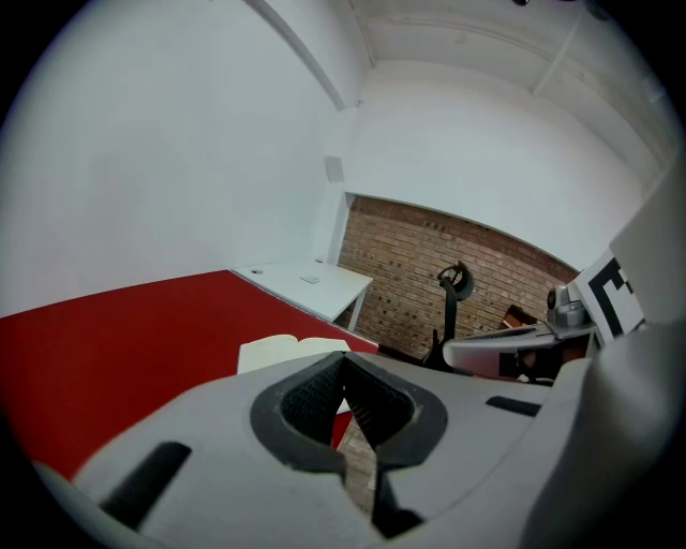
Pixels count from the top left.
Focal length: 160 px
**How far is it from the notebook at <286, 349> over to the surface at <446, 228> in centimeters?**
146.8 cm.

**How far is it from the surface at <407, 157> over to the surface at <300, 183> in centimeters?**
91.8 cm.

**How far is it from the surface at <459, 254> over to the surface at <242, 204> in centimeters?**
160.7 cm.

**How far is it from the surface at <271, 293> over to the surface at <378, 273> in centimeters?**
106.6 cm.

